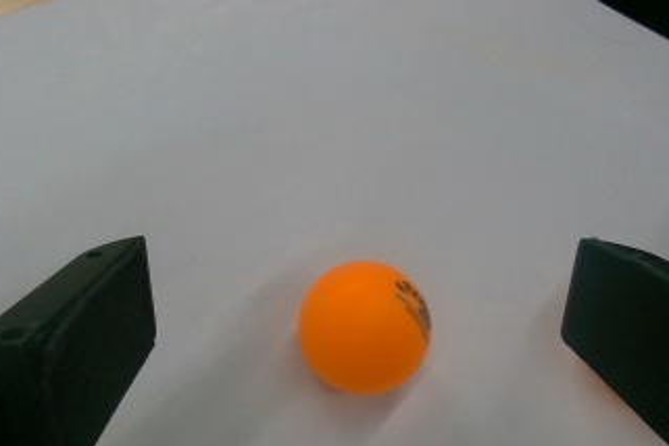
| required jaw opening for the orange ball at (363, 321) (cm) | 3.8 |
